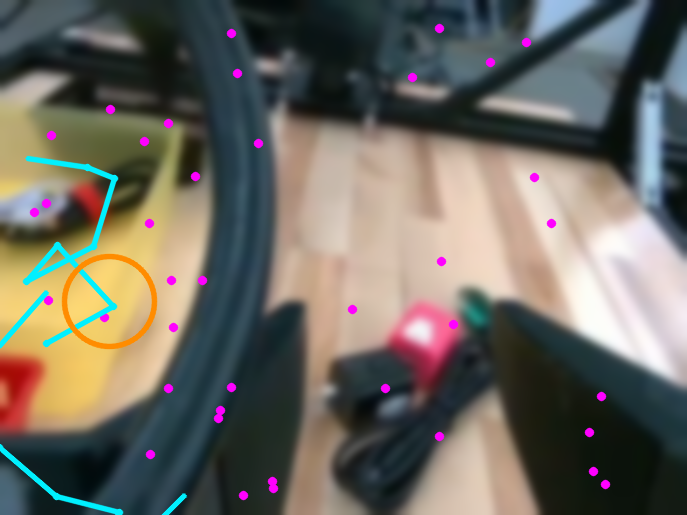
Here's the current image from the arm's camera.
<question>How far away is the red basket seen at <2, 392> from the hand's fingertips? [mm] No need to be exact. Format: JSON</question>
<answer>{"estimate_mm": 221}</answer>
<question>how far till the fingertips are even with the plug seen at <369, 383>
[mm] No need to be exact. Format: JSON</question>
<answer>{"estimate_mm": 165}</answer>
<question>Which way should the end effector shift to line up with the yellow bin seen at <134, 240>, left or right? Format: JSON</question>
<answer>{"estimate": "left"}</answer>
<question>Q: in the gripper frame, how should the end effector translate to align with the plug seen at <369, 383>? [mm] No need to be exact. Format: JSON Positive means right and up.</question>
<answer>{"right_mm": -2, "up_mm": -128}</answer>
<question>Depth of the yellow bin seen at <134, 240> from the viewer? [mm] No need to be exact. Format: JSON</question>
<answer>{"estimate_mm": 342}</answer>
